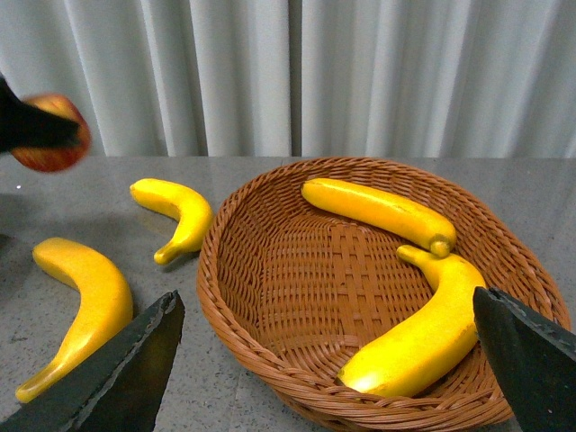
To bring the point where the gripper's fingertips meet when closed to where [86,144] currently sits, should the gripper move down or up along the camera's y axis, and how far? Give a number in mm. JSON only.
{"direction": "up", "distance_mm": 90}

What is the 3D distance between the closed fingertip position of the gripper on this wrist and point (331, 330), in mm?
194

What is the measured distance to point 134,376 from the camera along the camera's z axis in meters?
0.074

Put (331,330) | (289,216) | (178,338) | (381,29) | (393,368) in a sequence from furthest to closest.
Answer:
(381,29) > (289,216) > (331,330) > (393,368) > (178,338)

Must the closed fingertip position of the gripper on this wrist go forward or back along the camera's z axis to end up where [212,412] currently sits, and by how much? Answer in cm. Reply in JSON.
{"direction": "forward", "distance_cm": 13.5}

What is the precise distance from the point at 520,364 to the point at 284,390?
0.410ft

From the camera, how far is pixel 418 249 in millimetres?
341

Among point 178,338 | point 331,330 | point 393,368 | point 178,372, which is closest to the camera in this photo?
point 178,338

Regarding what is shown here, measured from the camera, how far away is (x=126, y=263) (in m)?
0.377

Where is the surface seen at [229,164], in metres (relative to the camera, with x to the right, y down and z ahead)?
(-0.102, -0.098, 0.625)

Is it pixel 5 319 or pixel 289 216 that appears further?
pixel 289 216

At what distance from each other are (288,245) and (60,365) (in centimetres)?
22.2

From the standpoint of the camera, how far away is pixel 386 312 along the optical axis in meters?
0.297

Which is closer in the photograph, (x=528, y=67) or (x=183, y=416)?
(x=183, y=416)

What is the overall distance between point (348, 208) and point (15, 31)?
607 millimetres

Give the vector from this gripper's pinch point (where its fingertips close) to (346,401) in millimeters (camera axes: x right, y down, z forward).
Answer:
(20, 66, 74)

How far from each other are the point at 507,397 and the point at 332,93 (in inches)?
23.26

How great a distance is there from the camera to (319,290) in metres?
0.321

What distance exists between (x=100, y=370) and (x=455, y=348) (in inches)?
8.64

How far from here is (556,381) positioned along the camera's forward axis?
7.3 cm

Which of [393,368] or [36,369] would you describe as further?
[36,369]

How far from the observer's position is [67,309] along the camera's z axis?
0.320 meters

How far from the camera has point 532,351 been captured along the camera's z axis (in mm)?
79

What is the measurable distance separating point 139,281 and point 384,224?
25.8 cm

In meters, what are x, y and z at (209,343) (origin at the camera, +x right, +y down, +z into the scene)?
(-0.063, 0.098, 0.284)

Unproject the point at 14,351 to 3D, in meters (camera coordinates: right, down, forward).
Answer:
(-0.216, 0.104, 0.281)

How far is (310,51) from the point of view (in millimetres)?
563
